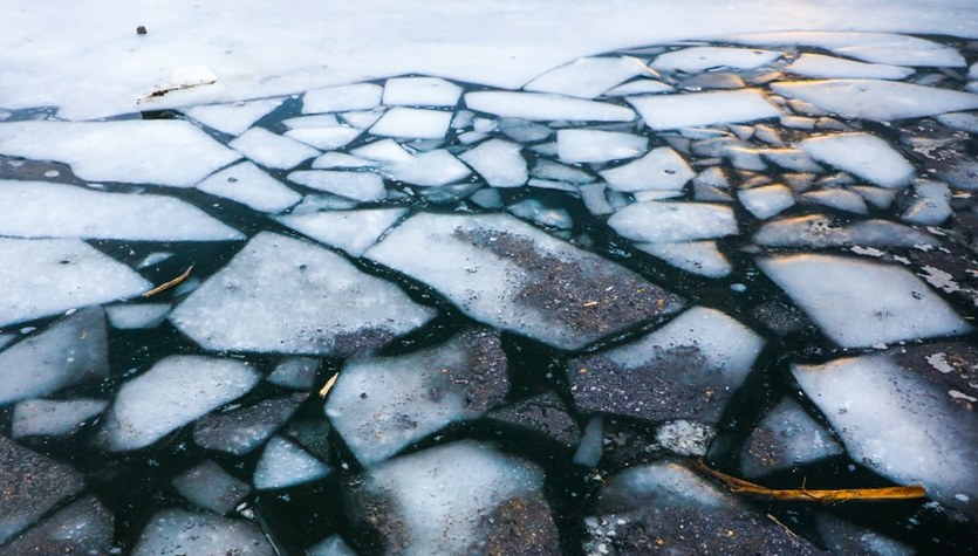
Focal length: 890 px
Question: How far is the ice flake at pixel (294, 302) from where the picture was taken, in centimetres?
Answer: 209.2 cm

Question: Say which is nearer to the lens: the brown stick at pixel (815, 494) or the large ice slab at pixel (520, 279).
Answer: The brown stick

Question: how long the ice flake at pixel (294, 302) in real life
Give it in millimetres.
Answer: 595 mm

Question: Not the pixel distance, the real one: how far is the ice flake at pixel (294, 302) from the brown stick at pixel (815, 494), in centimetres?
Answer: 119.8 cm

